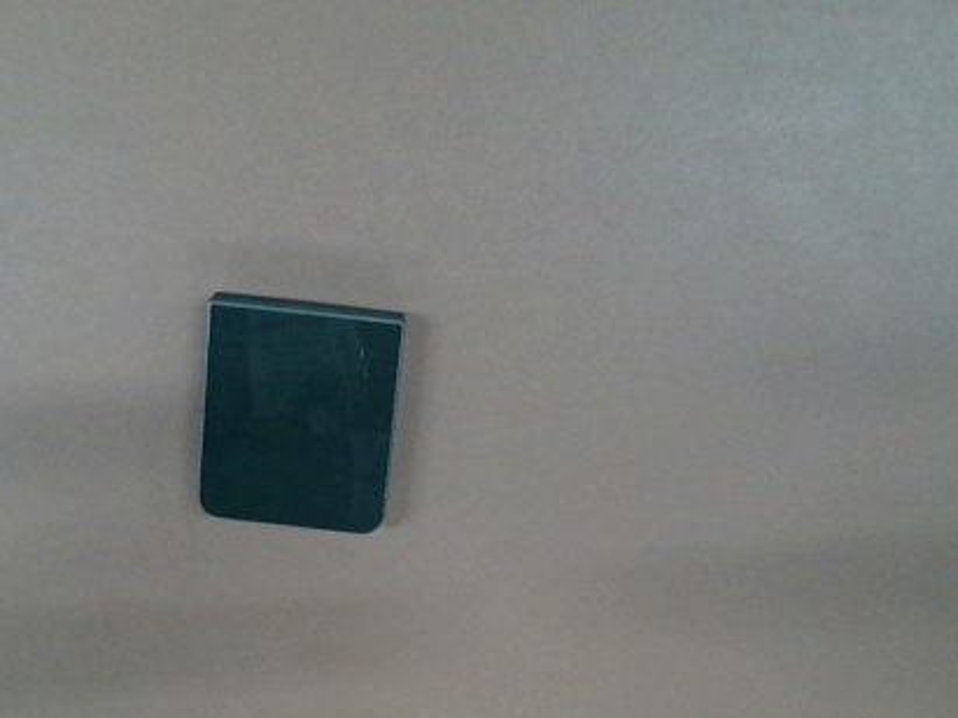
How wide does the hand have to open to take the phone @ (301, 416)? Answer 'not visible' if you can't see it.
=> 7.1 centimetres
